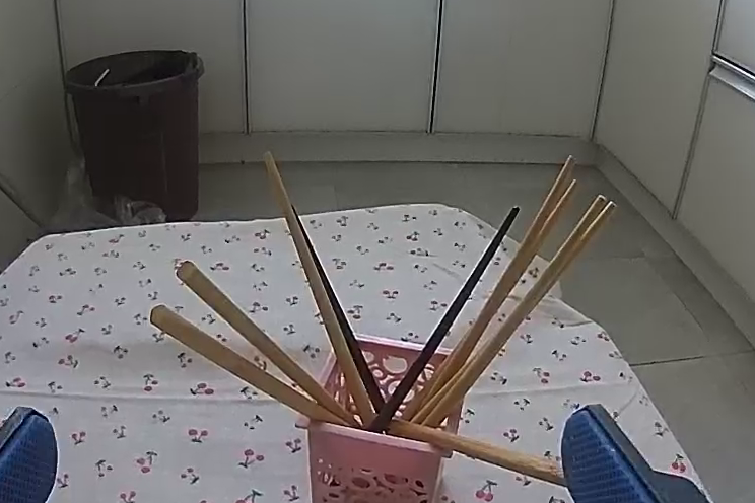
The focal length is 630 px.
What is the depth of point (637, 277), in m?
1.045
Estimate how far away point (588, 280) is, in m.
1.037
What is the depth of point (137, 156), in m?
1.059
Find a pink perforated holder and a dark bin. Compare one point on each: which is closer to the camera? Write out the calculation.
Pink perforated holder: pixel (371, 483), depth: about 31.0 cm
Dark bin: pixel (135, 102), depth: about 100.3 cm
Depths: 31.0 < 100.3
Closer: pink perforated holder
